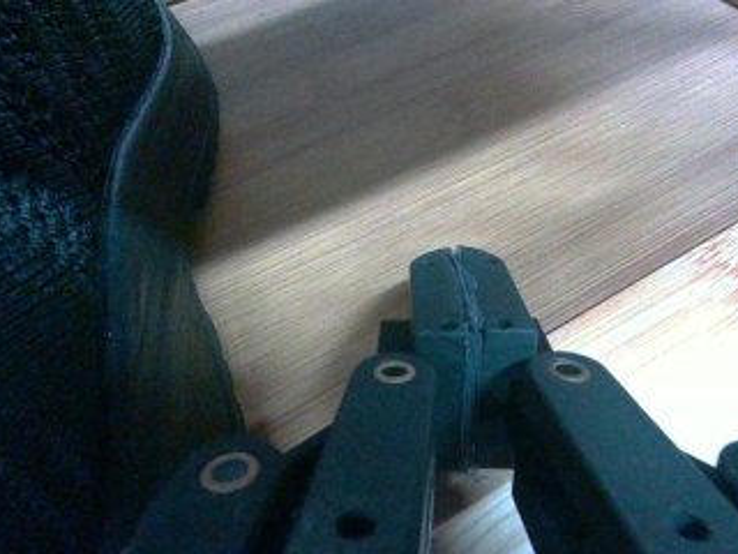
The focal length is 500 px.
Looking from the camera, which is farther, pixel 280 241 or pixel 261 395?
pixel 280 241

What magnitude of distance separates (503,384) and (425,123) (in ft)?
0.319

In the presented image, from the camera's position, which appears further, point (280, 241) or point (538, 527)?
point (280, 241)

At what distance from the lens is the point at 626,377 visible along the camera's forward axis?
10.2 centimetres

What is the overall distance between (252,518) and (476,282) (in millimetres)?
53

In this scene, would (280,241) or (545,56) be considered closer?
(280,241)

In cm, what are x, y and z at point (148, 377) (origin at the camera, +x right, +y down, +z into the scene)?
(-3.4, 1.6, 8.0)

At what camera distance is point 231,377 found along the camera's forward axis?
113mm

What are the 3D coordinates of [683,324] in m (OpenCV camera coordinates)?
(0.071, 0.011, 0.107)

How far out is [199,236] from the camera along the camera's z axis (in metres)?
0.137

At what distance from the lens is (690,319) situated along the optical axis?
10.7 cm

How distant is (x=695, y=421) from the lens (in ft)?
0.317

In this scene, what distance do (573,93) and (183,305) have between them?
0.418ft

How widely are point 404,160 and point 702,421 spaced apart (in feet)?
0.319

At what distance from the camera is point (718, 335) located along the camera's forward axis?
0.105 meters

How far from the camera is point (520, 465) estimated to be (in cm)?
7.4

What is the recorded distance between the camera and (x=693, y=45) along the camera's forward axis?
0.509 ft
